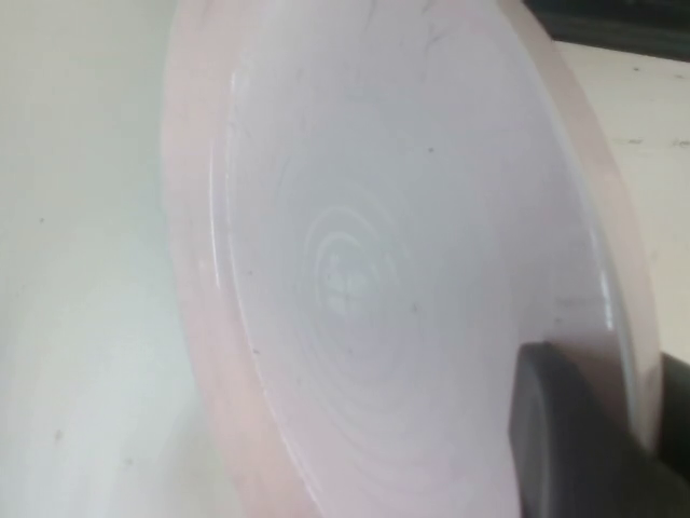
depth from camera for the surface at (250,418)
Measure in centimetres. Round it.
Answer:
24cm
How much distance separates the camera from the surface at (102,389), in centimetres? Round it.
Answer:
39cm
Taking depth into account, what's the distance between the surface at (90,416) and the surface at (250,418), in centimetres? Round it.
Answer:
20cm
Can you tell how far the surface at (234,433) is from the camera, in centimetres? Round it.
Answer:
24cm
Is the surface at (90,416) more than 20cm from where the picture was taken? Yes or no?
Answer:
Yes
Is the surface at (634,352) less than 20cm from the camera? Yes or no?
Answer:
Yes
